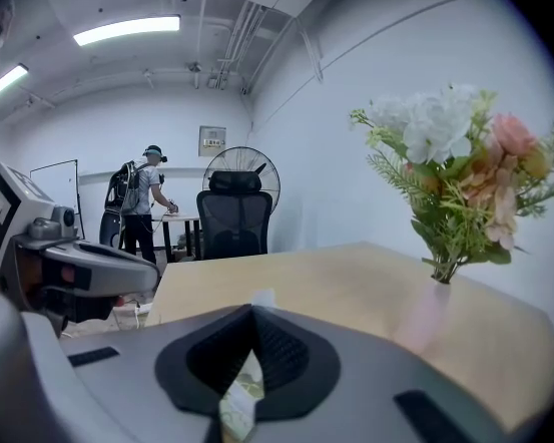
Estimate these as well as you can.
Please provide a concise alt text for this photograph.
A wrist-level view from a gripper shows a light wooden table with a vase of artificial-looking flowers, with a person standing in the background of a white-walled room.
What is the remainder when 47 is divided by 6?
The remainder is 5.
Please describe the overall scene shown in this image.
The image shows a white-walled indoor room with bright ceiling lights and exposed pipes, viewed from just behind a grey and black gripper. A light wooden table extends ahead, with a pink vase of flowers on its right side and a black mesh-backed office chair beyond it. In the background, a person wearing a cap and a backpack stands at another table near a large round fan.
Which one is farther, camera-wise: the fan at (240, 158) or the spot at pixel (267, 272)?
The fan at (240, 158).
